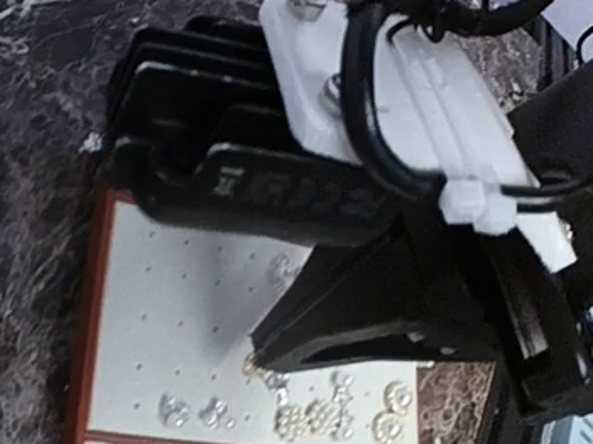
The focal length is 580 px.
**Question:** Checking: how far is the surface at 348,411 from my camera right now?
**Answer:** 23 cm

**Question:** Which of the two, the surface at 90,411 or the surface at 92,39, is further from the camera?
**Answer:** the surface at 92,39

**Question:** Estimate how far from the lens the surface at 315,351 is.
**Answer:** 18 cm

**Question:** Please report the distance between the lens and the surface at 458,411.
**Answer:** 30 cm

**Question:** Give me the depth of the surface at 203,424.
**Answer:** 20 cm

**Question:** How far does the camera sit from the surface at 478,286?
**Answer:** 14 cm

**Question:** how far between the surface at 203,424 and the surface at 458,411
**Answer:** 16 cm

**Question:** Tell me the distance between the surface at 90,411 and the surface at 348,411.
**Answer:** 11 cm

